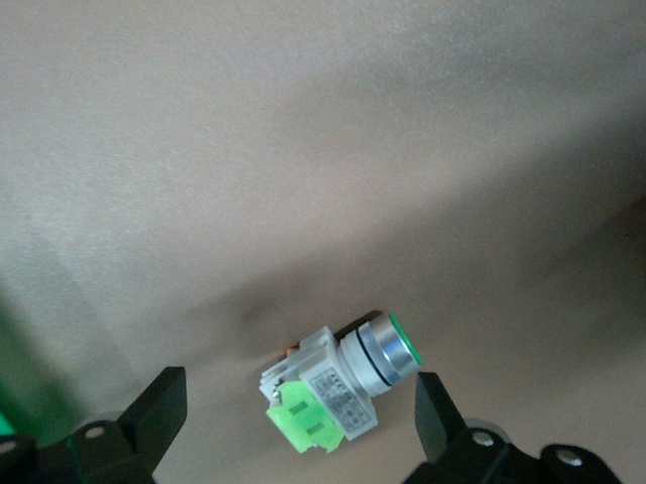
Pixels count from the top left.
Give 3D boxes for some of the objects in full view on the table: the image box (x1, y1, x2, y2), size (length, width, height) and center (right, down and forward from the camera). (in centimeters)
1. green white push button switch: [259, 314, 421, 453], [6.2, 3.8, 2.8], [0.9, 5.5, 16.5] cm

